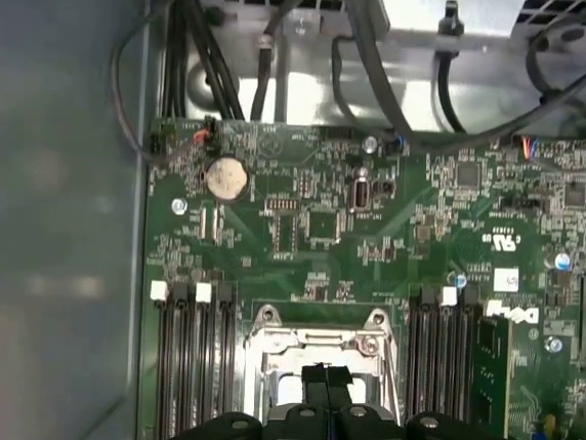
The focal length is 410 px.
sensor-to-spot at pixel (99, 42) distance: 15.4 centimetres
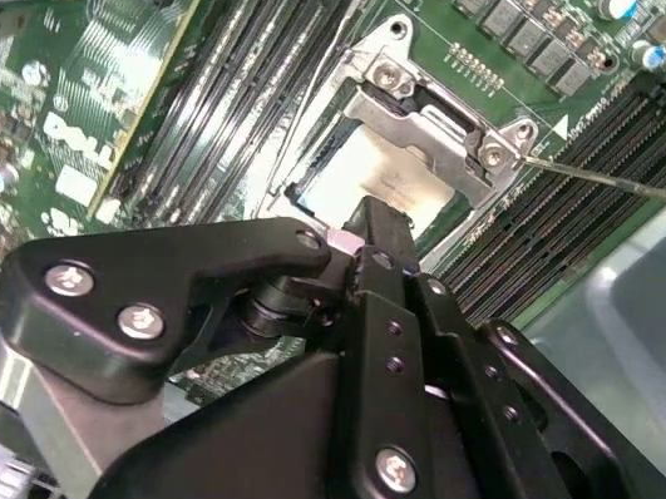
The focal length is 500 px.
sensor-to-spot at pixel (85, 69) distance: 17.2 centimetres
